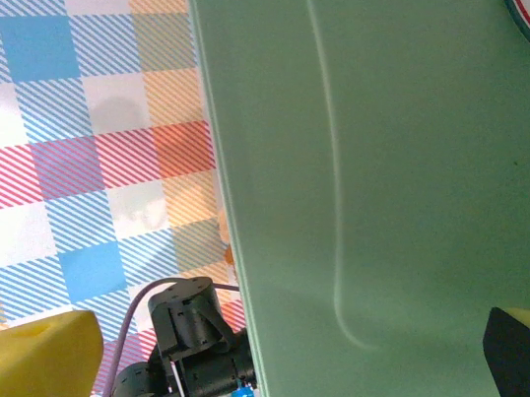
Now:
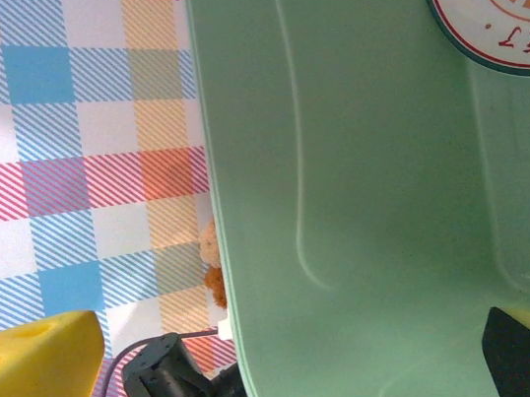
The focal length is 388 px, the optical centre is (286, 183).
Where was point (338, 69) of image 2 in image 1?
[385, 83]
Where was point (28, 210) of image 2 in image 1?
[41, 193]
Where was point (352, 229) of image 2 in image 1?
[397, 277]
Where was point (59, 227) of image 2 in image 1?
[75, 209]
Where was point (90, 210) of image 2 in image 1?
[105, 191]
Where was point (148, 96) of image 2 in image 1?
[157, 66]
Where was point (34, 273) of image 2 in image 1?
[55, 255]
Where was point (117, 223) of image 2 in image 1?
[134, 202]
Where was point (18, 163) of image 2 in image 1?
[27, 145]
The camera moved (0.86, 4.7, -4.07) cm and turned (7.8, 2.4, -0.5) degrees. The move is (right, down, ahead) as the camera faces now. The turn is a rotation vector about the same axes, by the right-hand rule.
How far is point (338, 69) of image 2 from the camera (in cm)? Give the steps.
Same point in image 1: (385, 83)
Lens distortion: small
Without the rotation = (385, 83) rotated by (-7.8, -2.4, 0.5) degrees = (366, 139)
Disparity in y = 139 - 69 = 70 px
Pixels from centre = 139 - 183 = -44 px
Depth = (focal length × move down - pixels from centre × move ahead) / disparity = (388 × 4.7 - (-44) × (-4.07)) / 70 = (1823.6 - 179.08) / 70 = 1644.52 / 70 = 23.5 cm
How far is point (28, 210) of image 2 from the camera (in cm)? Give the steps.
Same point in image 1: (41, 193)
Lens distortion: small
Without the rotation = (41, 193) rotated by (-7.8, -2.4, 0.5) degrees = (14, 245)
Disparity in y = 245 - 210 = 35 px
Pixels from centre = 245 - 183 = 62 px
Depth = (focal length × move down - pixels from centre × move ahead) / disparity = (388 × 4.7 - 62 × (-4.07)) / 35 = (1823.6 - (-252.34)) / 35 = 2075.94 / 35 = 59.3 cm
